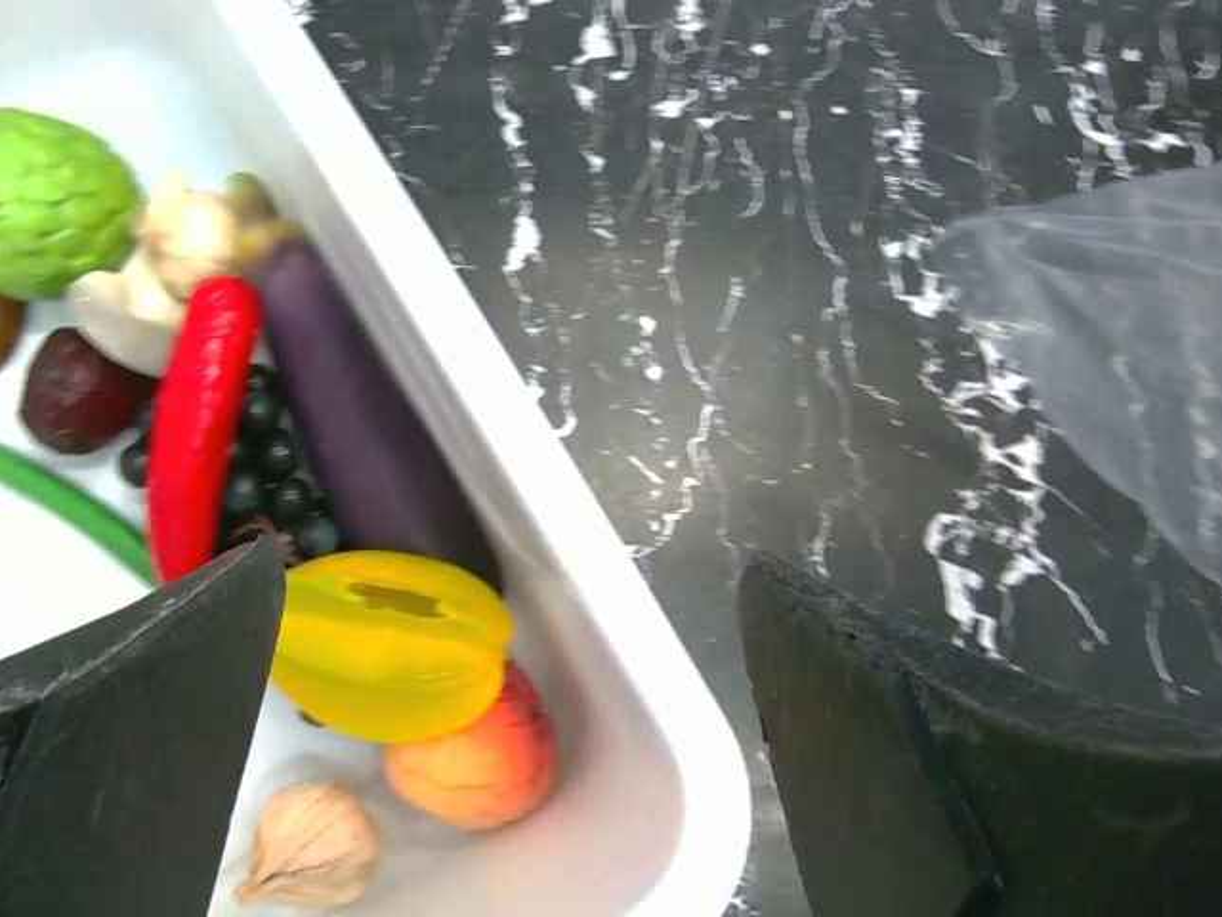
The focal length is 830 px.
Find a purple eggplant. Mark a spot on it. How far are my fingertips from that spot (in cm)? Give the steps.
Where the fingertips would meet: pixel (507, 570), depth ≈ 14.9 cm
Purple eggplant: pixel (400, 507), depth ≈ 31.2 cm
Forward = object depth - fingertip depth = 31.2 - 14.9 = 16.3 cm
Right of the fingertips ≈ -4.2 cm
Down from the fingertips ≈ -0.3 cm
Total distance = √(forward² + right² + down²) = √(16.3² + (-4.2)² + (-0.3)²) = 16.8 cm
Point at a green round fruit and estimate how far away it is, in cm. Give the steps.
Position in the image: (41, 195)
Edge pixels: (13, 296), (57, 120)
Span in the image = √((57 - 13)² + (296 - 120)²) = 181 px
Physical span ≈ 6.9 cm
Depth = focal length · physical span / span in the image = 830 · 6.9 / 181 = 31.6 cm
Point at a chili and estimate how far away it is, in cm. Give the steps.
Position in the image: (203, 381)
Edge pixels: (156, 420), (234, 437)
Span in the image = √((234 - 156)² + (437 - 420)²) = 80 px
Physical span ≈ 2.8 cm
Depth = focal length · physical span / span in the image = 830 · 2.8 / 80 = 29.1 cm
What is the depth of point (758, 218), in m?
0.38
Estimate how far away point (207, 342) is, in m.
0.30
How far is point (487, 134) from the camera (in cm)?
38.6
